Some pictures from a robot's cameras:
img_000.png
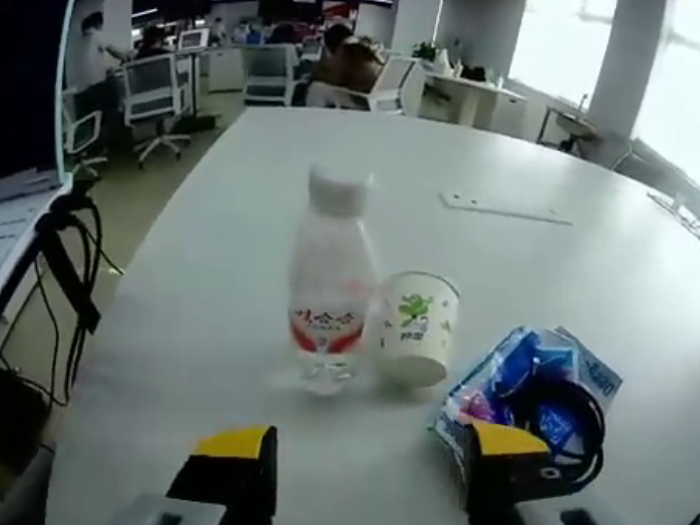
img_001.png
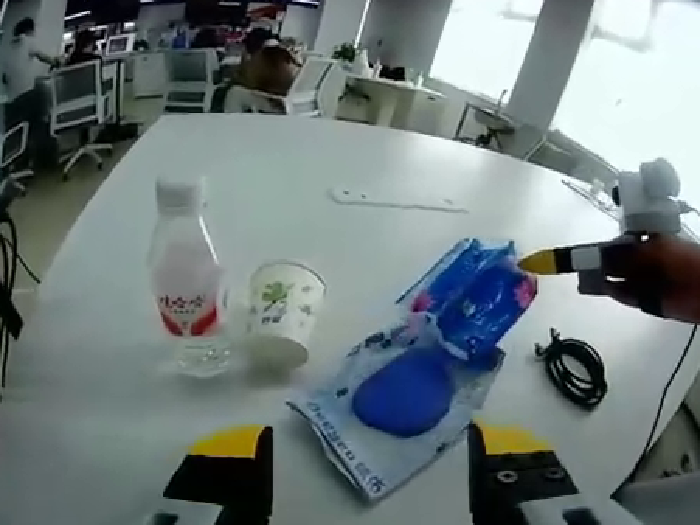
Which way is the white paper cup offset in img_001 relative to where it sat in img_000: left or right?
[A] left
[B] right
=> A
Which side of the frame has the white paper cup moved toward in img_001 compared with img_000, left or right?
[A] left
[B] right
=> A
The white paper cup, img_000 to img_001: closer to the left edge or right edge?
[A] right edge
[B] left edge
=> B
